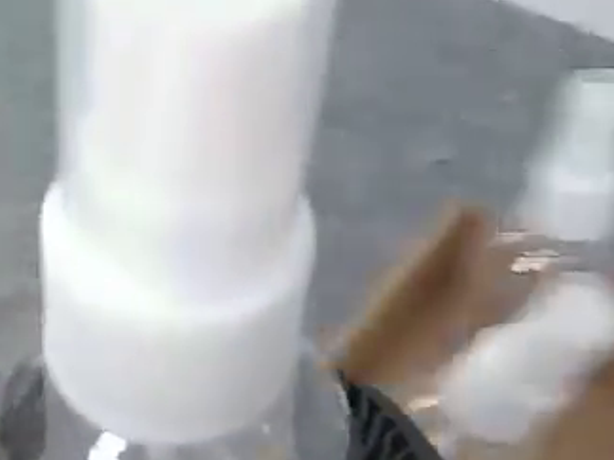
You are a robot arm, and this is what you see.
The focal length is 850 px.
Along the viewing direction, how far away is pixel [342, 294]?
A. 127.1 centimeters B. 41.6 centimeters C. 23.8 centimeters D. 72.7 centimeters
B
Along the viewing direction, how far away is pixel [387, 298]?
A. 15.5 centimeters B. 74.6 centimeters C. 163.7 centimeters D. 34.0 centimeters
D
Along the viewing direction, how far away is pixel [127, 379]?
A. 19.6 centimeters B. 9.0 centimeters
B
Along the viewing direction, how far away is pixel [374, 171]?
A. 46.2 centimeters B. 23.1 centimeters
A
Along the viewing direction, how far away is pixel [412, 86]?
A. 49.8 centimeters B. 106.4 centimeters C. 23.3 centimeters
A
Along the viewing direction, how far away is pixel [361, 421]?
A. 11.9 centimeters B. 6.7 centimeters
A
